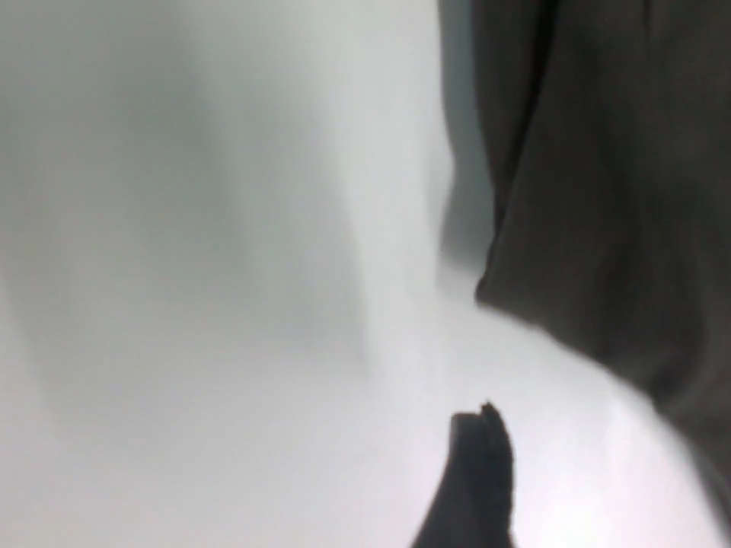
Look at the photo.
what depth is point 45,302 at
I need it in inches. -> 6.1
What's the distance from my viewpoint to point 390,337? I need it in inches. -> 6.6
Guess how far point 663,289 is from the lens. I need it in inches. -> 6.5
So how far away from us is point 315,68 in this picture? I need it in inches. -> 6.0
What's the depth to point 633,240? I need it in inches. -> 6.4
